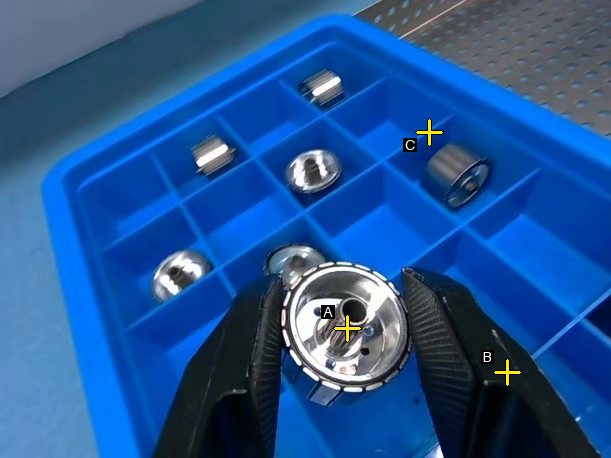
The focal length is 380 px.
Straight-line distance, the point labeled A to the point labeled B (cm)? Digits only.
4.0
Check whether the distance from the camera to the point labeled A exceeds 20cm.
Nope.
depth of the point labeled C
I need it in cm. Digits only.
20.8
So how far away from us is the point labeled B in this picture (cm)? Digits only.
6.4
